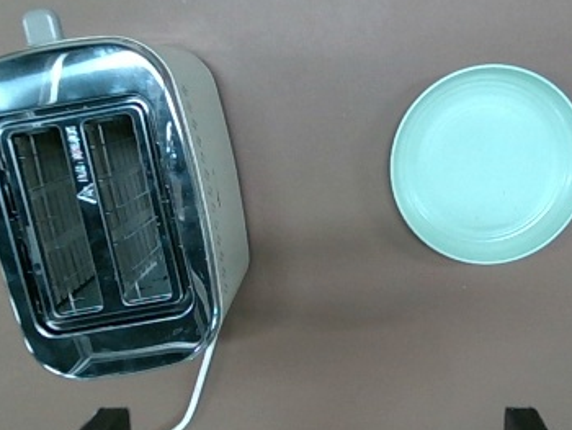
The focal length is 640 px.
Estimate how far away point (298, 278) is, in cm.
65.6
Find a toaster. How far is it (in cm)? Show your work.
Position in the image: (105, 159)
Edge pixels: (75, 40), (153, 367)
Apparent span = sqrt((153 - 75)**2 + (367 - 40)**2) = 336 px
Actual span ~ 24.3 cm
Depth = focal length * actual span / apparent span = 640 * 24.3 / 336 = 46.3 cm
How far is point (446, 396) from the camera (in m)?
0.685
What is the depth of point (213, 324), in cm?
47.4
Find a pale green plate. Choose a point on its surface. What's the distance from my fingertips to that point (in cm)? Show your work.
Where the fingertips would meet: at (320, 421), depth ~ 16.4 cm
Pale green plate: at (491, 154), depth ~ 63.7 cm
Forward = object depth - fingertip depth = 63.7 - 16.4 = 47.3 cm
Right of the fingertips ~ 14.2 cm
Down from the fingertips ~ -9.0 cm
Straight-line distance = sqrt(forward**2 + right**2 + down**2) = sqrt(47.3**2 + 14.2**2 + (-9.0)**2) = 50.2 cm
